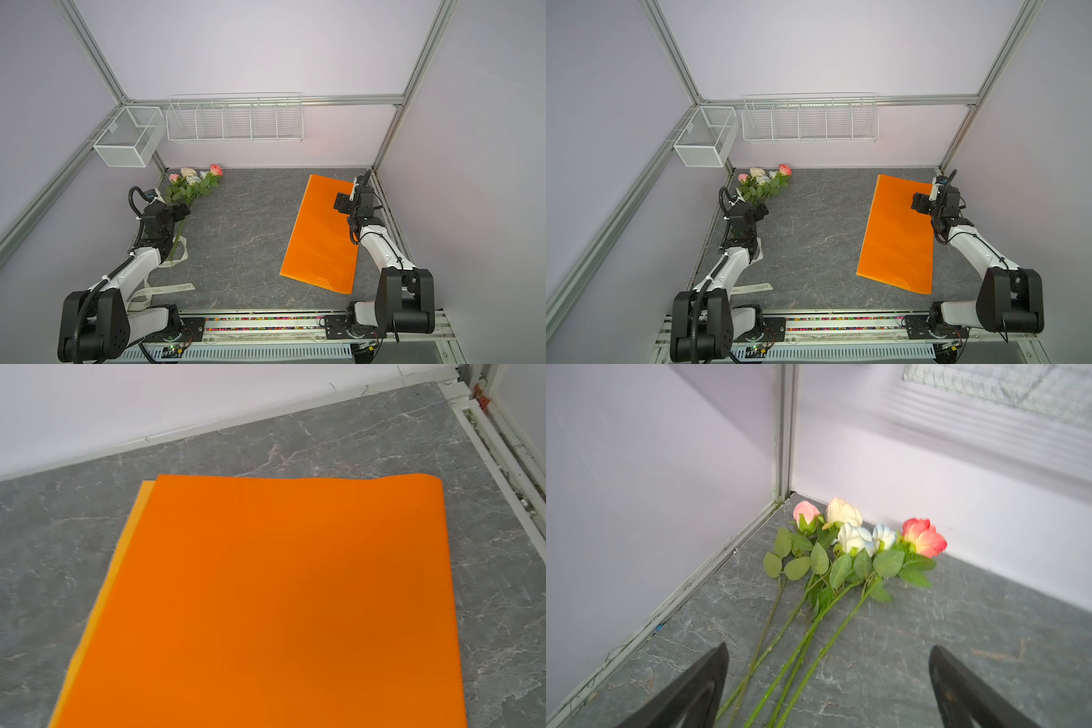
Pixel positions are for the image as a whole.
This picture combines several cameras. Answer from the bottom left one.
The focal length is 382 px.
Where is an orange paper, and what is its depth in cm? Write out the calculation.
Location: (275, 619)
Opposite edges: (60, 694), (463, 694)
Apparent size = 463 - 60 = 403 px
Real size ~ 27.4 cm
Depth = focal length * real size / apparent size = 382 * 27.4 / 403 = 26.0 cm
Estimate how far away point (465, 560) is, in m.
0.288
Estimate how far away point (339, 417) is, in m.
0.383
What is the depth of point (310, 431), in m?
0.379
